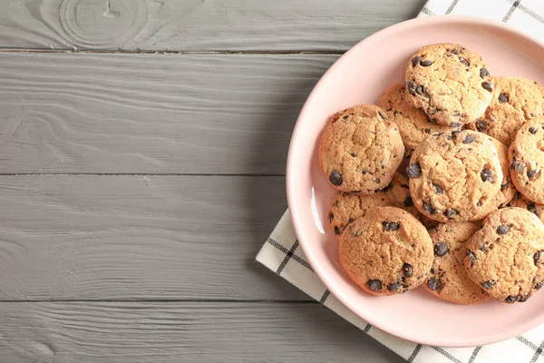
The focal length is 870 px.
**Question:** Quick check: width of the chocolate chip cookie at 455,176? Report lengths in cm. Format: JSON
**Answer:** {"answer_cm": 6.3}

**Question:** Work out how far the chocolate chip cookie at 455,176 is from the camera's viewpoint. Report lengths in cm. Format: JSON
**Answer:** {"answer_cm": 56.5}

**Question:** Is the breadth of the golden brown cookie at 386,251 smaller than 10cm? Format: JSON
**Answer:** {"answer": true}

